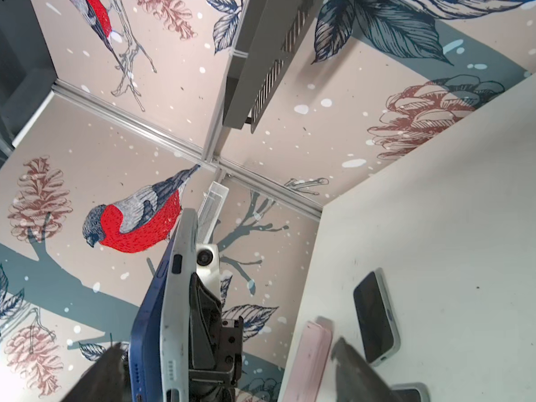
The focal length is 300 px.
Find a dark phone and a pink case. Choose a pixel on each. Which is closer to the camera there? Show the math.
Dark phone: at (378, 330), depth ≈ 50.8 cm
Pink case: at (316, 339), depth ≈ 65.2 cm
Comparison: 50.8 < 65.2
Closer: dark phone
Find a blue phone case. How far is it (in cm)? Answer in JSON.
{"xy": [145, 371], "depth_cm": 13.6}
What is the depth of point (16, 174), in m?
0.878
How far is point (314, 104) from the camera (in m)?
0.674
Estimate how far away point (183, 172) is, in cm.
98.5
